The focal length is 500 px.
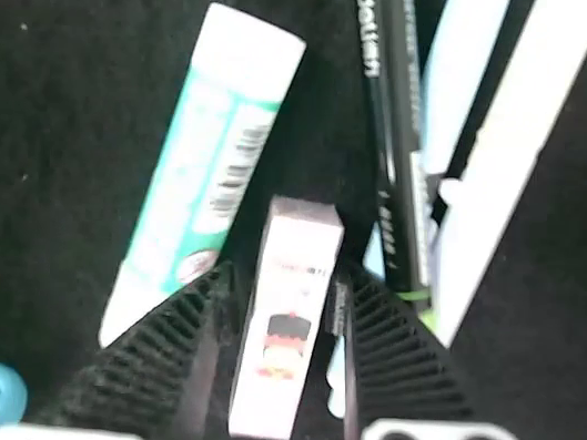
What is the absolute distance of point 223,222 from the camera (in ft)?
0.371

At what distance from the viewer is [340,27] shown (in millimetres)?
108

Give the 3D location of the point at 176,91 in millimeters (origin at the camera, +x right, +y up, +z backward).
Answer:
(-27, 29, -114)

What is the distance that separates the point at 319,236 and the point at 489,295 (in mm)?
51

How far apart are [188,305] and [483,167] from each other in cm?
7.1

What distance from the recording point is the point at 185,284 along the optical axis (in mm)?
115

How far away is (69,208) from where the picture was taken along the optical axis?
0.125 meters

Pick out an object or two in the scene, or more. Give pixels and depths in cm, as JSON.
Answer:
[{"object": "small box", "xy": [287, 343], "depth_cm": 11.9}, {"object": "eraser", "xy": [287, 316], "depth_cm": 11.7}, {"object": "pen", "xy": [456, 77], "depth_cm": 10.5}]

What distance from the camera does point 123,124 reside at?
0.383 ft

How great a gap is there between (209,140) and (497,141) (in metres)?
0.061

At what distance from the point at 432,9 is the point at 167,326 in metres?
0.086

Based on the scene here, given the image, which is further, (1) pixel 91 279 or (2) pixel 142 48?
(1) pixel 91 279

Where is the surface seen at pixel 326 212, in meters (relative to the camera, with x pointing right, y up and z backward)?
(0.008, 0.002, -0.117)

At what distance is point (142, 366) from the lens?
0.096 metres

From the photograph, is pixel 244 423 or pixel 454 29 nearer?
pixel 454 29

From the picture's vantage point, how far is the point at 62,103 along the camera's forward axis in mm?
115

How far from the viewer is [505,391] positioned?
5.58 inches
